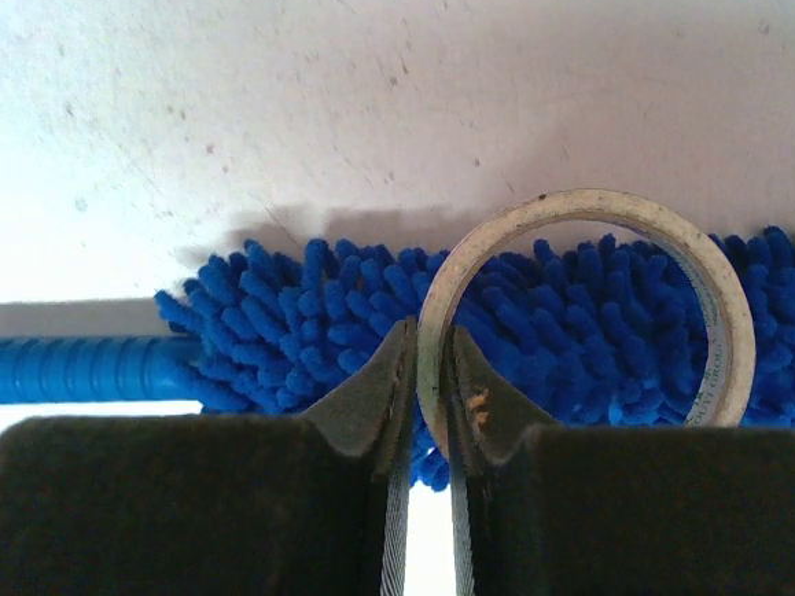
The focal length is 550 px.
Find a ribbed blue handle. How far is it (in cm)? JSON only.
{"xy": [44, 370], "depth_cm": 18.5}
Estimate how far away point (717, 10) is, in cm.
21.1
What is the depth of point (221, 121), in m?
0.208
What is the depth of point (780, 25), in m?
0.212
